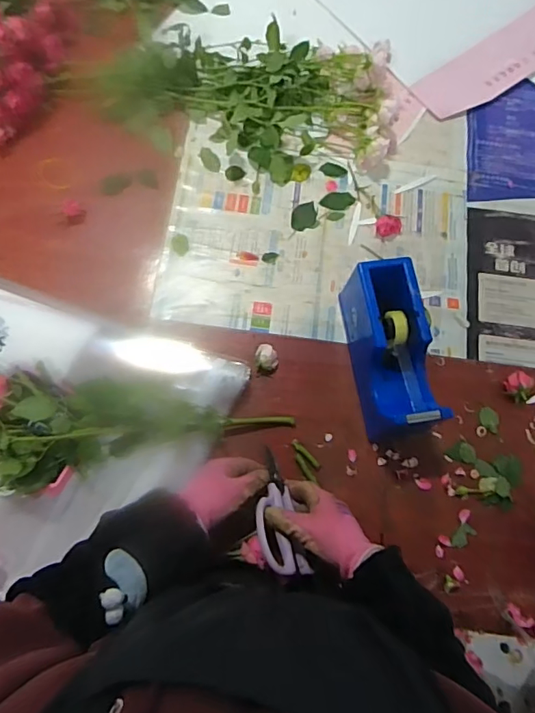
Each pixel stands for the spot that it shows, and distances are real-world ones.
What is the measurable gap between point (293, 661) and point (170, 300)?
465mm

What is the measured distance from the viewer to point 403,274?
57.6cm

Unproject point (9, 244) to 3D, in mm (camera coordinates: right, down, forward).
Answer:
(-355, -154, 678)

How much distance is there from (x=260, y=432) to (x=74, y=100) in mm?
568

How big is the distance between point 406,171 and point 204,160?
0.301m

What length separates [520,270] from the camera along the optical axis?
0.694m

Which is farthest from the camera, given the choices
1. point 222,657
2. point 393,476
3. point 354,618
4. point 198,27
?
point 198,27

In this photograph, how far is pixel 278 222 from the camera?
70.8cm

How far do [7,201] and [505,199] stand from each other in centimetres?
72.2

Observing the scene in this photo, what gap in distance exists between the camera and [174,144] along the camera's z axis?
72.1 centimetres

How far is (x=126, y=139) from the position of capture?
2.393 feet

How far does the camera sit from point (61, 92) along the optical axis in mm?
741

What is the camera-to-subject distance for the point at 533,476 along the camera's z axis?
60.2 centimetres

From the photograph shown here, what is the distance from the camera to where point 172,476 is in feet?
1.979

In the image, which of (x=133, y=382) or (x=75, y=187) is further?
(x=75, y=187)

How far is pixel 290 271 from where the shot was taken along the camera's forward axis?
0.685m

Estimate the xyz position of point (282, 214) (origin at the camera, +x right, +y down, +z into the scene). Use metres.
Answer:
(0.022, -0.205, 0.712)

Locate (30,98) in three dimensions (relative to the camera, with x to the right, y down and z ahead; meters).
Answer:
(-0.340, -0.370, 0.709)

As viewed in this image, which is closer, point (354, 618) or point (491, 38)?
point (354, 618)

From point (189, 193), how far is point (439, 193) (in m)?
0.367

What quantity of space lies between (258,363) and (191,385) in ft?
0.294

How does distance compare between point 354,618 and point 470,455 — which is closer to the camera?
point 354,618

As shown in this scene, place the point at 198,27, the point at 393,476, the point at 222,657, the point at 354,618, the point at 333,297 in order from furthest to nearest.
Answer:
the point at 198,27 → the point at 333,297 → the point at 393,476 → the point at 354,618 → the point at 222,657
